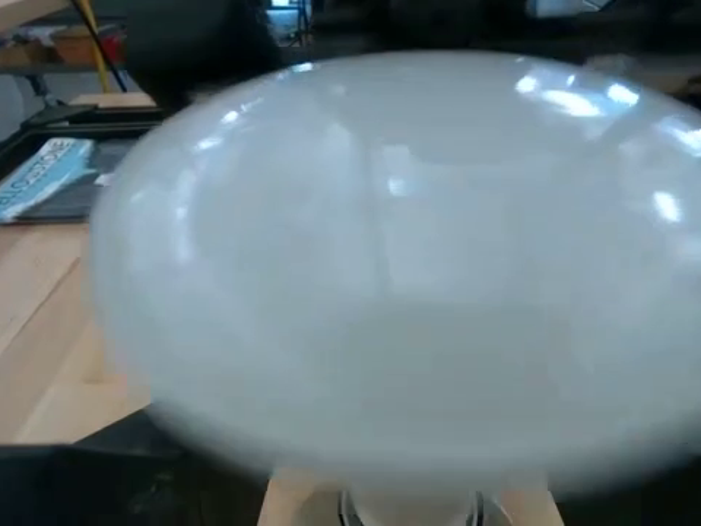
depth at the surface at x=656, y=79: 5.1 in
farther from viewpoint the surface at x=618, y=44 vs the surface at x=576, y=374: the surface at x=618, y=44
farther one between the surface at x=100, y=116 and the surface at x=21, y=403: the surface at x=100, y=116
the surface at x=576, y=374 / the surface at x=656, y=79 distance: 4.5 in
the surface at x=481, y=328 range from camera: 2.4 in
